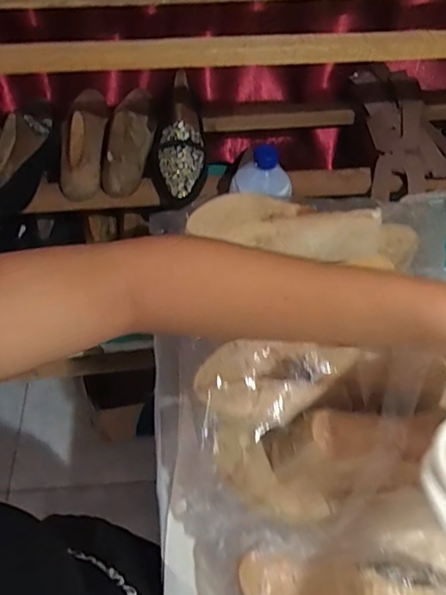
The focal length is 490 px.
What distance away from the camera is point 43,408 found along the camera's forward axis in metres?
1.382

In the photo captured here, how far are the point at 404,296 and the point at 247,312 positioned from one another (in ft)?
0.312

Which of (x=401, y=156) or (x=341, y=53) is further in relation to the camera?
(x=401, y=156)

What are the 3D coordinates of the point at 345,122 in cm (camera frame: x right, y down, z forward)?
(22.7, -32.6, 87.5)

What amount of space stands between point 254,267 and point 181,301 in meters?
0.049

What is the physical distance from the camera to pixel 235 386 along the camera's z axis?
0.417 metres

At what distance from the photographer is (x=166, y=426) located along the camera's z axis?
1.991 feet

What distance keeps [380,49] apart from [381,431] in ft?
1.409

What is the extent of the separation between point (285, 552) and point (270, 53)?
493 mm

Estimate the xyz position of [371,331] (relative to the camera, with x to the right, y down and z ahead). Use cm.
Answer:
(8.6, 1.8, 28.7)

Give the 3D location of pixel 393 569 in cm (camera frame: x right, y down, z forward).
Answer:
(14.1, 22.1, 43.5)

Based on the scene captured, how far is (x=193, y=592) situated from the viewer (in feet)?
1.705

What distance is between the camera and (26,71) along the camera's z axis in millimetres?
501

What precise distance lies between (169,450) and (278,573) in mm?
196

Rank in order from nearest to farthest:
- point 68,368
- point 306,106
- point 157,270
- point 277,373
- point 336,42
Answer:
point 157,270, point 277,373, point 336,42, point 306,106, point 68,368

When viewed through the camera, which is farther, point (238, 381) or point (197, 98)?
point (197, 98)

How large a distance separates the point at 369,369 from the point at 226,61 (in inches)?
14.45

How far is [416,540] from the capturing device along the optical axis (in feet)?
1.485

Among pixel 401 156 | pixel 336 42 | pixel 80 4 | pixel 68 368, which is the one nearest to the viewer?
pixel 336 42

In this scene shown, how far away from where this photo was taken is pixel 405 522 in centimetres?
45.1

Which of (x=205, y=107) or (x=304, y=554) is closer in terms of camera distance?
(x=304, y=554)

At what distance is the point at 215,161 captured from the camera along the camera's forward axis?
1007 mm

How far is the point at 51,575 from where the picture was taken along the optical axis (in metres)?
0.277
